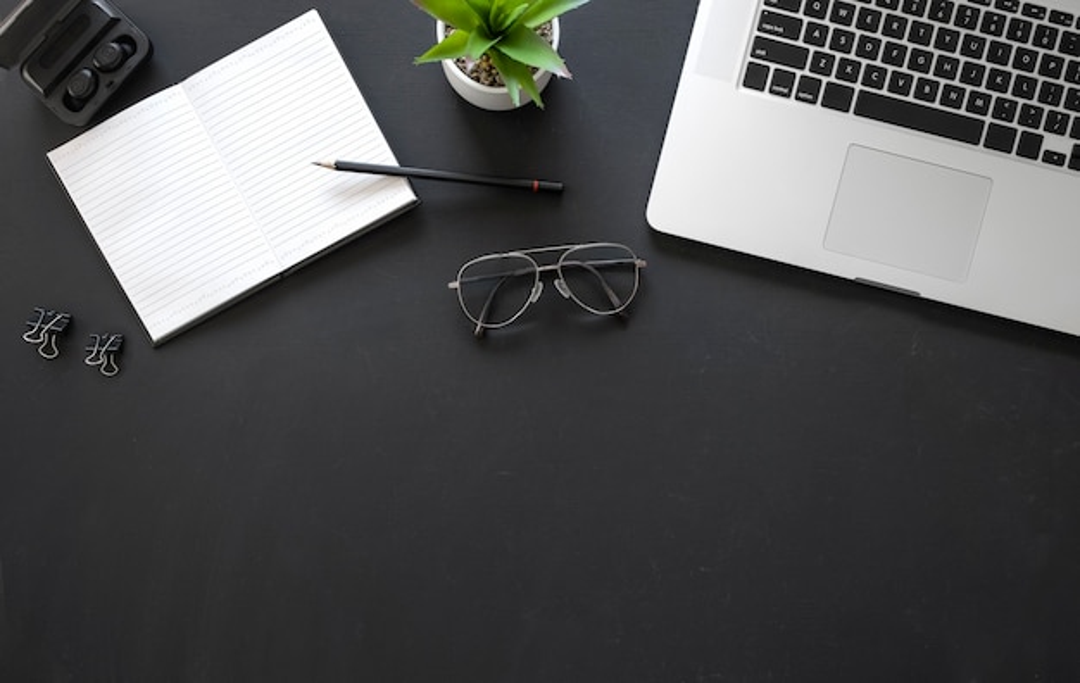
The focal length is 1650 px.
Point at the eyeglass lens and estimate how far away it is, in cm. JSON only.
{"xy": [497, 288], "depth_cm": 118.5}
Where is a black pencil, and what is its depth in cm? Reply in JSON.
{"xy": [442, 175], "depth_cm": 117.2}
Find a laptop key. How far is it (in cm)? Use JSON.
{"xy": [918, 118], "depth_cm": 115.6}
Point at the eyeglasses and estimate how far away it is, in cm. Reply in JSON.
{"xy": [523, 285], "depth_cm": 118.9}
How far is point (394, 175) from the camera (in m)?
1.172
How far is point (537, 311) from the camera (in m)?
1.189
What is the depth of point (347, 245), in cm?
119.1
